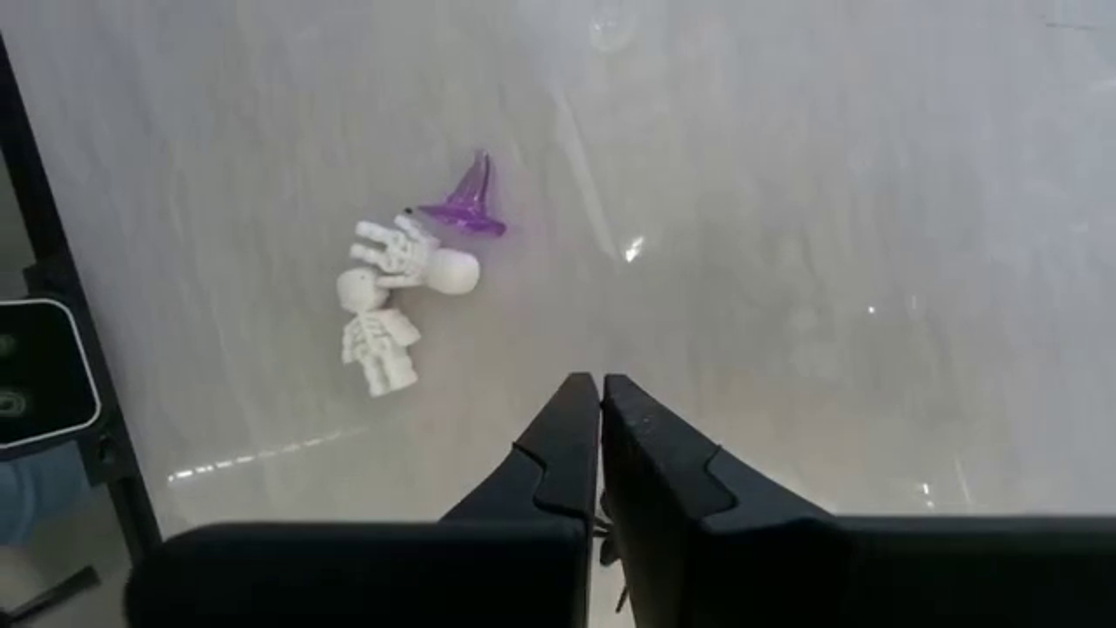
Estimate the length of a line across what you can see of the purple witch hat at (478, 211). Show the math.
Actual size: about 1.8 cm
Edge pixels: (457, 187), (500, 236)
Size in the image = sqrt((500 - 457)^2 + (236 - 187)^2) = 65 px
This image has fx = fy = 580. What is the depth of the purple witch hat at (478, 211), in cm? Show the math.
Depth = focal length * actual size / size in the image = 580 * 1.8 / 65 = 16.1 cm
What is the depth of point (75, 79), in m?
0.185
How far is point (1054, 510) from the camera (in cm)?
12.4
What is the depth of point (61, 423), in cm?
17.0
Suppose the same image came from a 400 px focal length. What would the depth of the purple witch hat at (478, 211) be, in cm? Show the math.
Depth = focal length * actual size / size in the image = 400 * 1.8 / 65 = 11.1 cm
